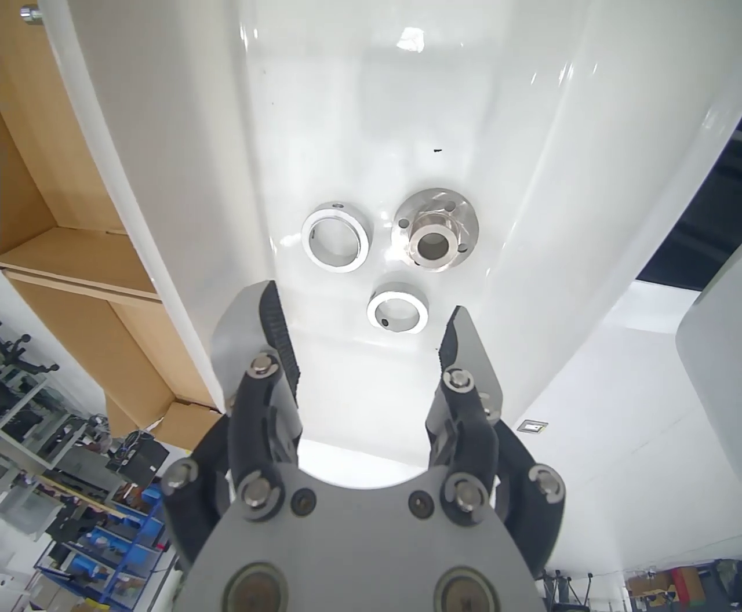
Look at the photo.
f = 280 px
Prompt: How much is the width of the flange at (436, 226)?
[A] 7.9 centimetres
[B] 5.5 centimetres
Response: B

